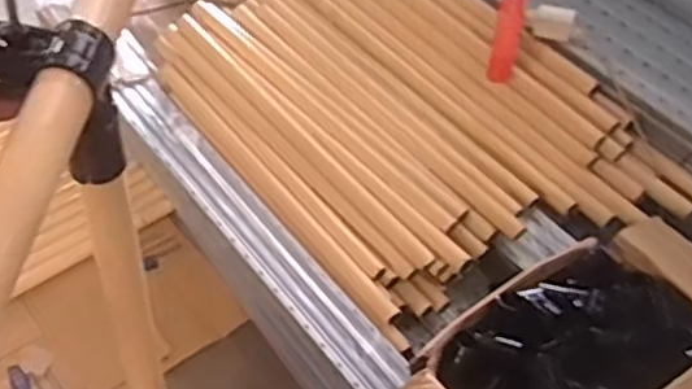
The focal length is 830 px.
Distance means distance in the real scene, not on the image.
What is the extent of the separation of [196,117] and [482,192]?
1.532 feet

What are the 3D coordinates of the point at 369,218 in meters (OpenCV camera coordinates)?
(0.030, 0.036, 1.200)

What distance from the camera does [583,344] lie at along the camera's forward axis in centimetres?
97.5

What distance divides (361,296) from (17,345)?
54.6 cm

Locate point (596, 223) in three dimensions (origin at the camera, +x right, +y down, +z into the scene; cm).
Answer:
(36.8, 4.7, 128.5)

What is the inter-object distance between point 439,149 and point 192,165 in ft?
1.23

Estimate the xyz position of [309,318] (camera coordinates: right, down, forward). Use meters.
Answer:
(-0.051, 0.169, 1.118)

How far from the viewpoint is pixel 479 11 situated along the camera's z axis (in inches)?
56.36

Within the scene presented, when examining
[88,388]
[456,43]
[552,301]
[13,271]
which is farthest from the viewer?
[456,43]

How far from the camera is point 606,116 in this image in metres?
1.33

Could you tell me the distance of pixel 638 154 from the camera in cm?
133.3

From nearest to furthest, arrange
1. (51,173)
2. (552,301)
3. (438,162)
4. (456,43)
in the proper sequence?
1. (51,173)
2. (552,301)
3. (438,162)
4. (456,43)

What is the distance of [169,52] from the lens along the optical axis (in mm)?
1408

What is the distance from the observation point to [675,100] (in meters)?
1.31

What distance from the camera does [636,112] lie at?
4.328 ft

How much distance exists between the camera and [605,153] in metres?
1.31

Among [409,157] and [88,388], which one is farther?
[409,157]

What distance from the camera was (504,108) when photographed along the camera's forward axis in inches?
52.90

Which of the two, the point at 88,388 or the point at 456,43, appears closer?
the point at 88,388

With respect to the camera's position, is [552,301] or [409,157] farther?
[409,157]

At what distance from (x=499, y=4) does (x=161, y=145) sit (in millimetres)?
592

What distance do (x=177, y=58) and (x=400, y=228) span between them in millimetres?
496

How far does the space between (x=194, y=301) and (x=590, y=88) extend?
0.70 metres
